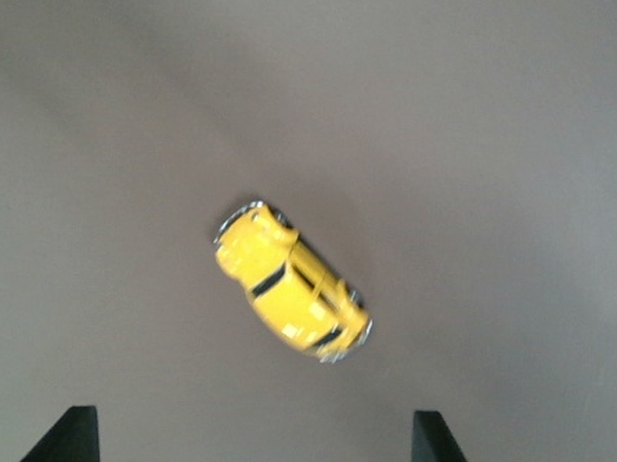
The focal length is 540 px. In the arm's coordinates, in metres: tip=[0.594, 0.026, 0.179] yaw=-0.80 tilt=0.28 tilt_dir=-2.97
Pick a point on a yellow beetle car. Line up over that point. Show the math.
Yellow beetle car: at (306, 303)
Spot straight below the gripper: (320, 226)
Error right in the image ≈ -0.004 m
Error up in the image ≈ -0.035 m
Image right, in the arm's axes = (cos(yaw), sin(yaw)) = (cos(-0.80), sin(-0.80)) = (0.697, -0.717)
Image up, in the arm's axes = (-sin(yaw), cos(yaw)) = (0.717, 0.697)
Move = error right * image right + error up * image up = -0.004 * (0.697, -0.717) + (-0.035) * (0.717, 0.697) = (-0.028, -0.022) m
New position = tip + move = (0.594, 0.026) + (-0.028, -0.022) = (0.566, 0.004) m
Distance to move = sqrt((-0.028)^2 + (-0.022)^2) = 0.036 m
Lined up already (within 0.02 m)? 0.036 >= 0.02, so no
